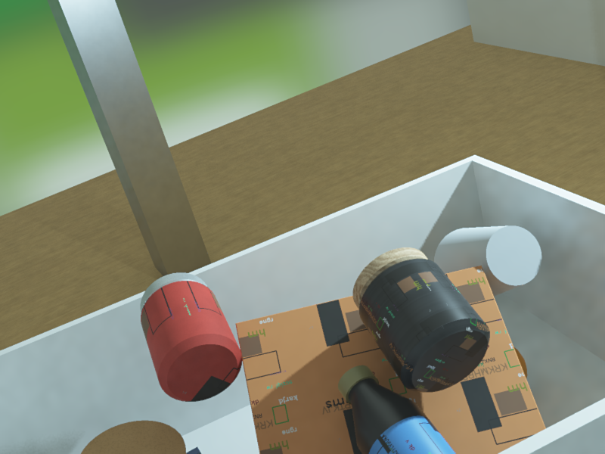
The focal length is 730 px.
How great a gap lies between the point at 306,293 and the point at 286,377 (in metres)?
0.177

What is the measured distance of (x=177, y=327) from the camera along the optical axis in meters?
0.607

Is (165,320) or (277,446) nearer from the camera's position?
(277,446)

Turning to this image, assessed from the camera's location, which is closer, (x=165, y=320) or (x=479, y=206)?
(x=165, y=320)

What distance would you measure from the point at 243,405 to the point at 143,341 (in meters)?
0.138

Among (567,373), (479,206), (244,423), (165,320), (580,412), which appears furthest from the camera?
(479,206)

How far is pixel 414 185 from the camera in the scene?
2.562 ft

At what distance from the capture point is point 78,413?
72.8cm

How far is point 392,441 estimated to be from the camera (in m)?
0.513

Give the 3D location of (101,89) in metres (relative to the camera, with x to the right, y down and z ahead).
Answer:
(-0.742, -0.507, 2.712)

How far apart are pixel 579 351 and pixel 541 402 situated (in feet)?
0.269

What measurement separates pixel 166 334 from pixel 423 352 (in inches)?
8.49

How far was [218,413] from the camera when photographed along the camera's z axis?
78.4 centimetres

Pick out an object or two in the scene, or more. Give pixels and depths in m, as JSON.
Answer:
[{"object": "cup", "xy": [494, 253], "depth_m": 0.645}, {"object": "bottle", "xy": [388, 418], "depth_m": 0.525}, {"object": "jar", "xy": [420, 320], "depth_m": 0.530}]

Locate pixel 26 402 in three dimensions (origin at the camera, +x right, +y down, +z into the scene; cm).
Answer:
(-26.6, 16.9, 70.6)

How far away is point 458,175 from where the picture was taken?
2.613 feet

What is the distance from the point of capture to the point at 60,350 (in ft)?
2.305

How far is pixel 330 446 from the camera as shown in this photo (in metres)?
0.577
